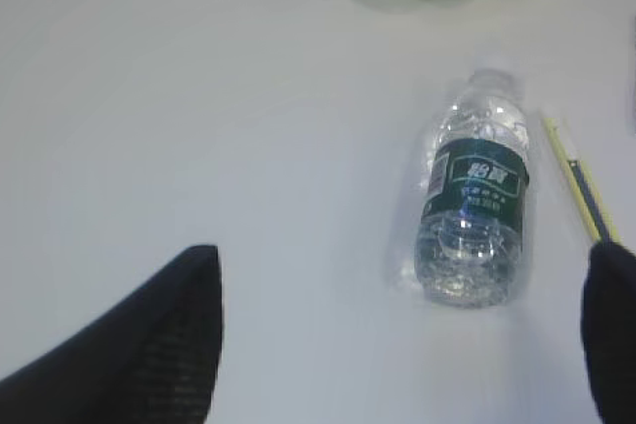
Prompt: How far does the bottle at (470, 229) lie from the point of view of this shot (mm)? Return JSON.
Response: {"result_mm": 366}

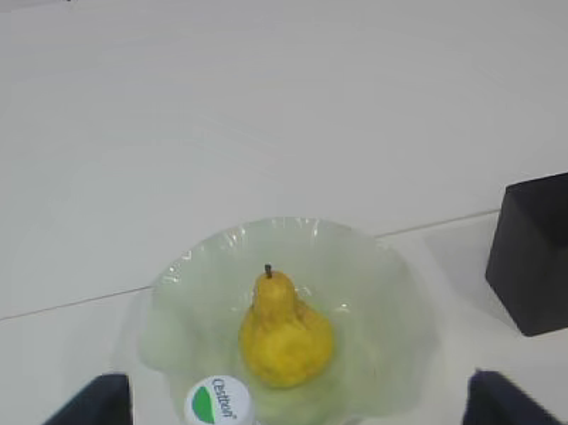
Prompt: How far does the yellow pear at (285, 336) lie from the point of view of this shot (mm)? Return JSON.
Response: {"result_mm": 500}

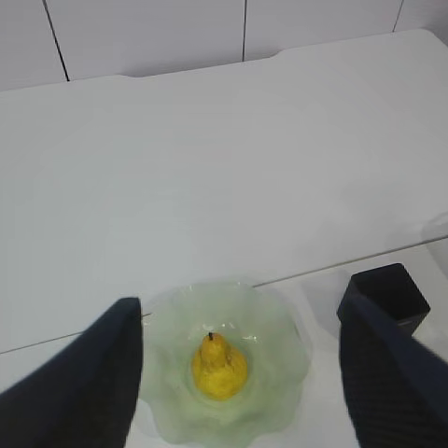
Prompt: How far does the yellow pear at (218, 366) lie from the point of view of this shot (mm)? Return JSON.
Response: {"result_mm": 555}

